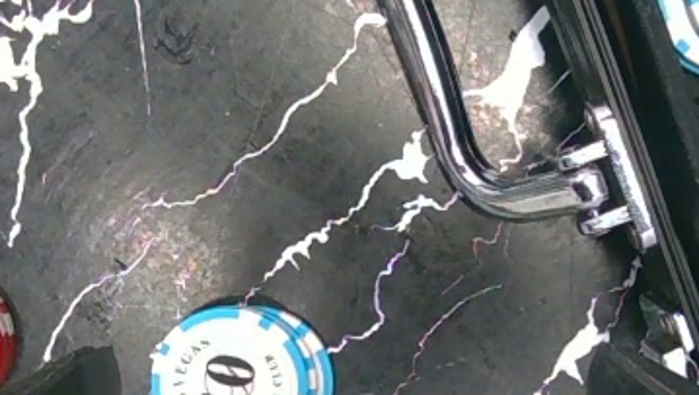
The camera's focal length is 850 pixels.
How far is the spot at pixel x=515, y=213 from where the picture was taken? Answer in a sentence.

The depth is 19.7 cm.

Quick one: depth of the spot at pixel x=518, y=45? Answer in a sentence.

The camera is 21.2 cm from the spot at pixel x=518, y=45.

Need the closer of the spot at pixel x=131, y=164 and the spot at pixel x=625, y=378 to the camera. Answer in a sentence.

The spot at pixel x=625, y=378 is closer.

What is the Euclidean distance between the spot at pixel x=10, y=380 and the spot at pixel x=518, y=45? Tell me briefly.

15.9 cm

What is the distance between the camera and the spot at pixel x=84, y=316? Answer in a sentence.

Its depth is about 22.2 cm.

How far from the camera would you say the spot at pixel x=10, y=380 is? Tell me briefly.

Around 22.3 cm.

